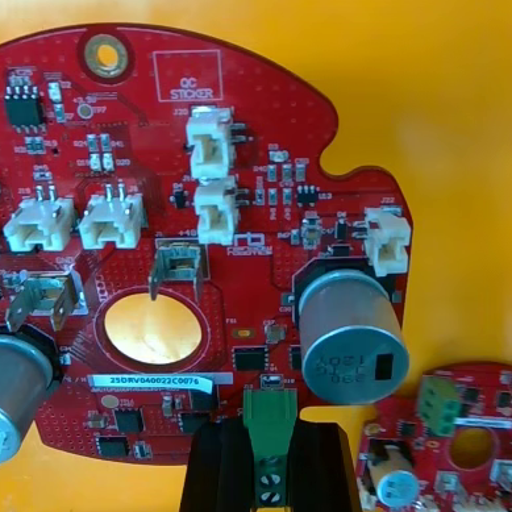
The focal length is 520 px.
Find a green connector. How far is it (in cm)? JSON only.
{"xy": [437, 406], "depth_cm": 18.8}
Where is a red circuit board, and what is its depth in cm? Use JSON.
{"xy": [503, 475], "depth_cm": 20.7}
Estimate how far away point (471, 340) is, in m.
0.193
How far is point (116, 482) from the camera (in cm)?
21.1
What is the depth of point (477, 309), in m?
0.188
